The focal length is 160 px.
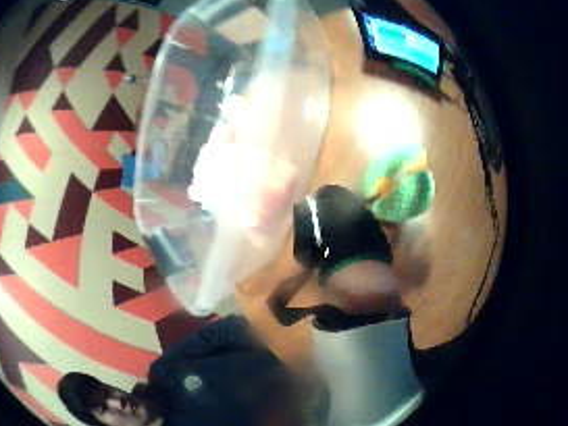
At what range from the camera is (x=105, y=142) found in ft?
3.238

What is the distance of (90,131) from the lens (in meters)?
0.781

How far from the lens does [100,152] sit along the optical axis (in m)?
0.966

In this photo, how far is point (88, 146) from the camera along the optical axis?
805 millimetres
